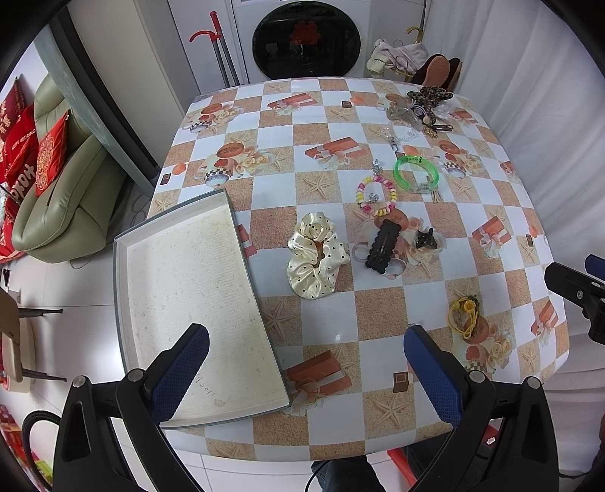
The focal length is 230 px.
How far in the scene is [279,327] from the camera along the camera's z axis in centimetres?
27.0

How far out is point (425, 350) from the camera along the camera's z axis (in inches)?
3.33

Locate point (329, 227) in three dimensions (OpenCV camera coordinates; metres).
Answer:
(0.029, -0.037, 0.272)

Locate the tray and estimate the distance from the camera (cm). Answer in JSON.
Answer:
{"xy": [121, 288], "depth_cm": 26.9}

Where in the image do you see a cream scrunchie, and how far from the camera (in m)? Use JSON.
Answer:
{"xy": [316, 257], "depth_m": 0.276}

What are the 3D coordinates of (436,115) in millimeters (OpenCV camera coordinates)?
(294, -319, 389)

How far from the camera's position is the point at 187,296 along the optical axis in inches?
11.00

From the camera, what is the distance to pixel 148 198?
3.404 ft

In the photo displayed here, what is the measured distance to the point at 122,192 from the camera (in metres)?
1.060

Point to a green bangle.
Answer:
[417,173]

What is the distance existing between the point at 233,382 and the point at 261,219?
0.719 feet

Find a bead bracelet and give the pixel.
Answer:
(376, 196)

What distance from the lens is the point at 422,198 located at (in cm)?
32.6

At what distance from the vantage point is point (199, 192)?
34.6 centimetres

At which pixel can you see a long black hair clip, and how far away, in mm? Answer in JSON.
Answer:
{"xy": [383, 247], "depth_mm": 294}

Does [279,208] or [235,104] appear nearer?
[279,208]

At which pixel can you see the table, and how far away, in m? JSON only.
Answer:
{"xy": [382, 428], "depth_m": 0.215}

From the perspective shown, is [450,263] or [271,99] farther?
[271,99]

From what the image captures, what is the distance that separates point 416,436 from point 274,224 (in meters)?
0.344

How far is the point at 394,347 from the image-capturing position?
0.835 feet

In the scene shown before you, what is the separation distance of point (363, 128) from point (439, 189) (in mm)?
181

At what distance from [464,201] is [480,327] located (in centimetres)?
21.0

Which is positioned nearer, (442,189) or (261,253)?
(261,253)
